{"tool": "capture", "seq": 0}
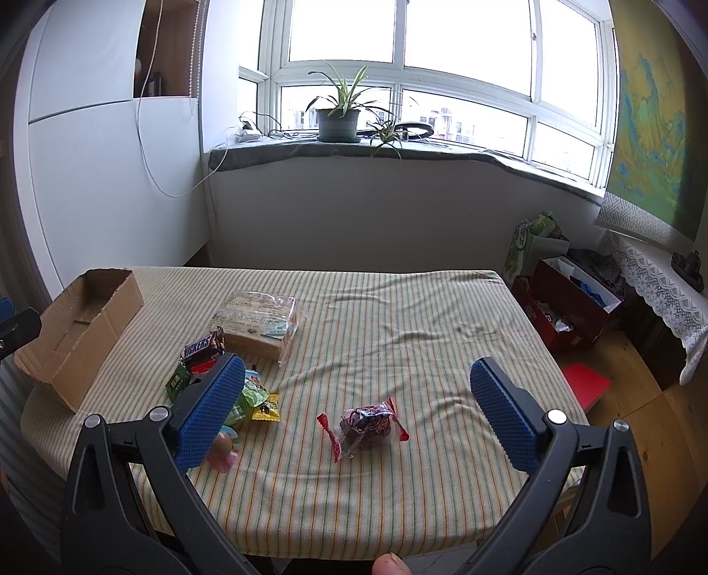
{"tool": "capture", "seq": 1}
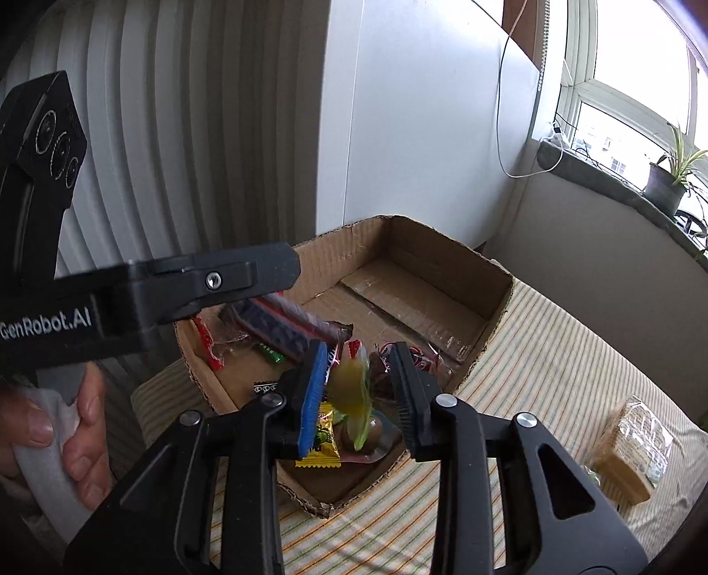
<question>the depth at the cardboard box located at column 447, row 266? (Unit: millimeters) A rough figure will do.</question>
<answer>The cardboard box located at column 447, row 266 sits 281 millimeters from the camera.</answer>
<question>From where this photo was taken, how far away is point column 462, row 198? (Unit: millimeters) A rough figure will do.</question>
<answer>The picture puts point column 462, row 198 at a depth of 453 millimeters.</answer>
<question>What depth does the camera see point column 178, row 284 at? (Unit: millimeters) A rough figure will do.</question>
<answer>From where the picture was taken, point column 178, row 284 is about 63 millimeters away.</answer>
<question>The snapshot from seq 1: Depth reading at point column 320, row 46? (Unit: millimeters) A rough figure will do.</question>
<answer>The distance between the camera and point column 320, row 46 comes out to 149 millimeters.</answer>
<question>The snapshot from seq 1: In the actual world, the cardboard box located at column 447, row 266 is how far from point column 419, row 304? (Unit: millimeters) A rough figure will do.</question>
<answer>The actual distance between the cardboard box located at column 447, row 266 and point column 419, row 304 is close to 52 millimeters.</answer>
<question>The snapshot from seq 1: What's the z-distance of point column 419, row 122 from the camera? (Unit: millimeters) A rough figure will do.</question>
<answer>The estimated depth of point column 419, row 122 from the camera is 272 millimeters.</answer>
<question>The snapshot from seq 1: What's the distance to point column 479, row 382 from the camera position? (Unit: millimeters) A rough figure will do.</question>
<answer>Point column 479, row 382 lies at roughly 209 millimeters from the camera.</answer>
